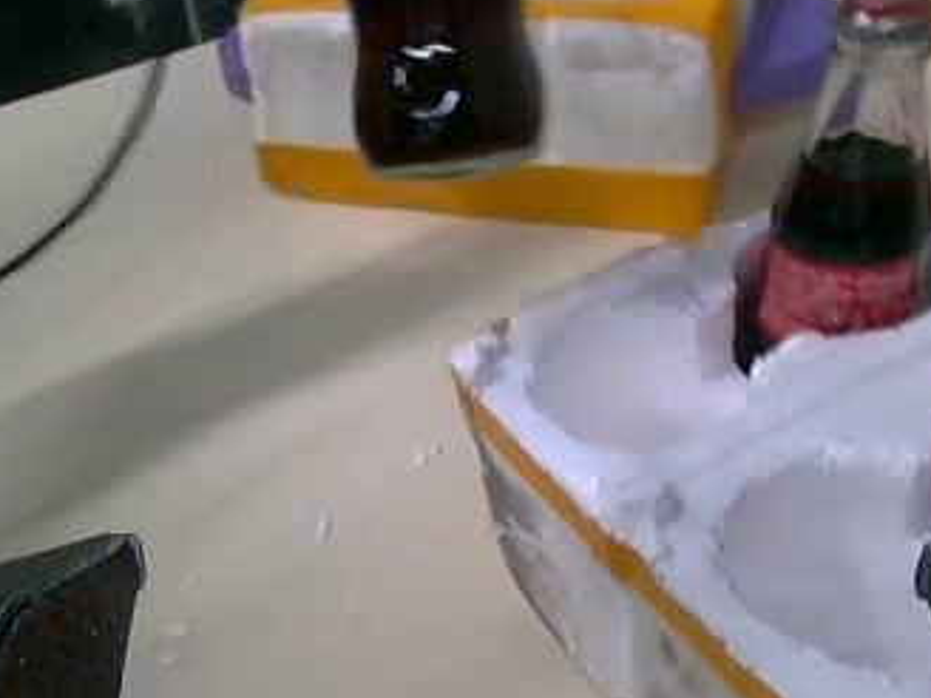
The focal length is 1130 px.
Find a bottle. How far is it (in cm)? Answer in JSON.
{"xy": [841, 265], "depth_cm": 32.8}
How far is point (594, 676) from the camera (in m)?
0.355
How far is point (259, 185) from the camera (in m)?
0.630
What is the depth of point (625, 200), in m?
0.542
